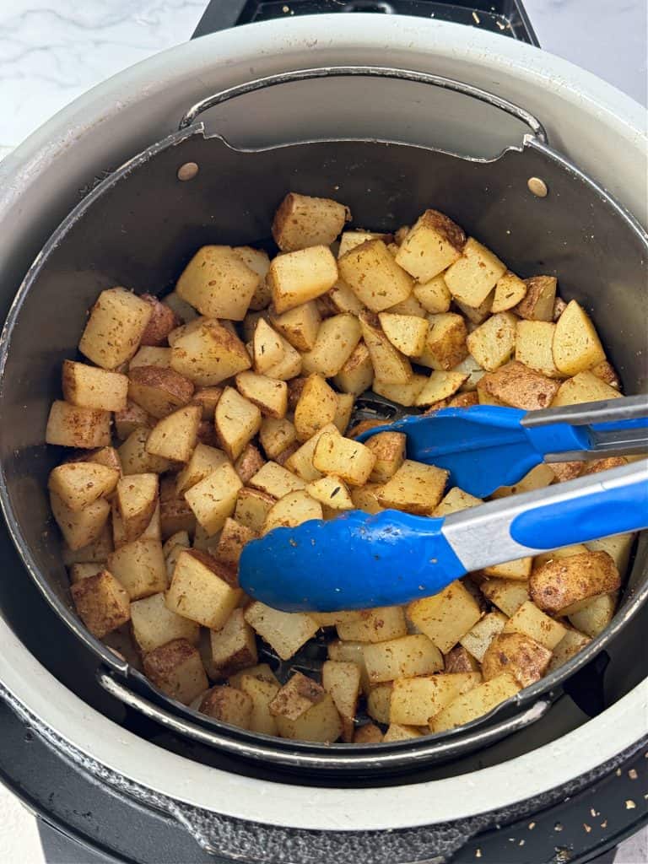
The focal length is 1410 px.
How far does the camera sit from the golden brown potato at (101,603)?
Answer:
51.2cm
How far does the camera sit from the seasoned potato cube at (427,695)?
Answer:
50.4cm
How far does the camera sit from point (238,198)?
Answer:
56.2cm
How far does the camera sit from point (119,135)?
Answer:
51.0cm
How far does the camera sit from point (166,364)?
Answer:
56.3cm
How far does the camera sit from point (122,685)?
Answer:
45.5cm
